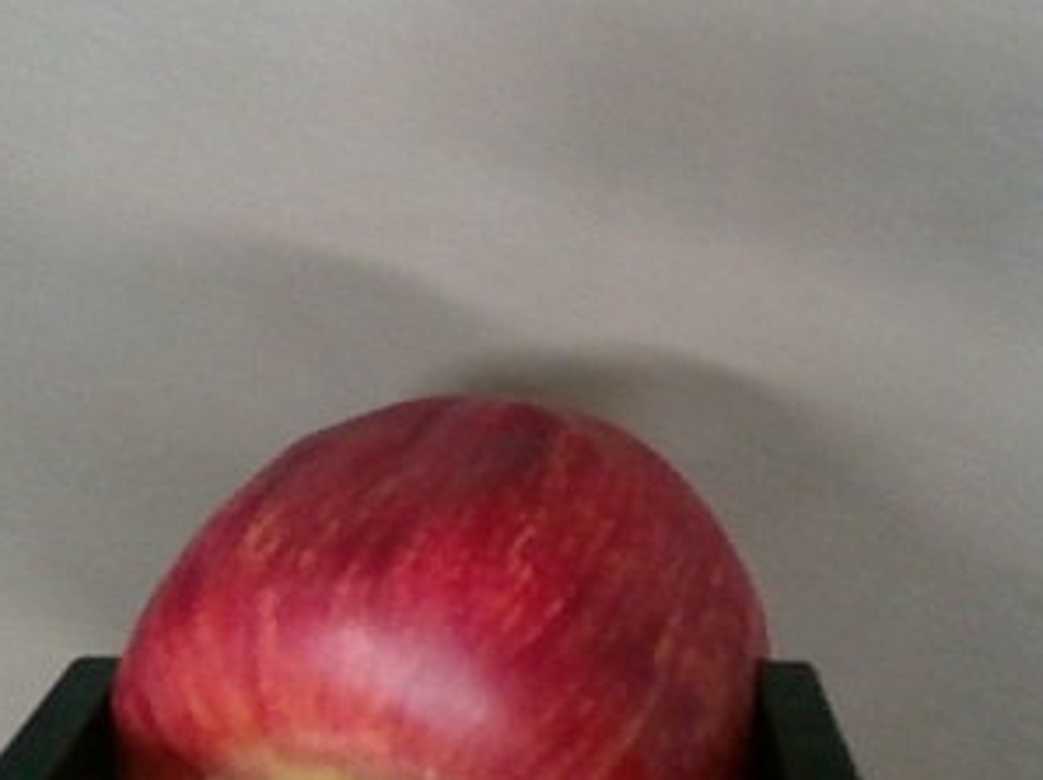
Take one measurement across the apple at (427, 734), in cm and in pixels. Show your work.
Actual size ~ 6.3 cm
Endpoints: (117, 734), (747, 734)
Size in the image = 747 - 117 = 630 px
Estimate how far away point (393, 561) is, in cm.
12.6
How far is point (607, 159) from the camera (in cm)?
19.2
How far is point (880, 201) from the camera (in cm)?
19.0
